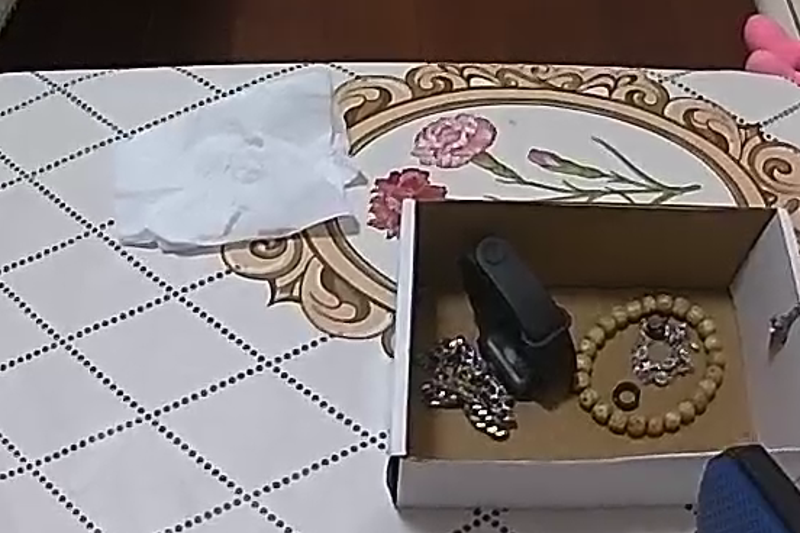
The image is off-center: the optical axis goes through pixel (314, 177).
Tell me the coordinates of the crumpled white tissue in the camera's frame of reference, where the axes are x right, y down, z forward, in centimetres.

[-4.9, -1.4, 47.8]

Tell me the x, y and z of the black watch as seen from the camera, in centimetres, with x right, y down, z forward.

[8.1, 5.4, 37.1]

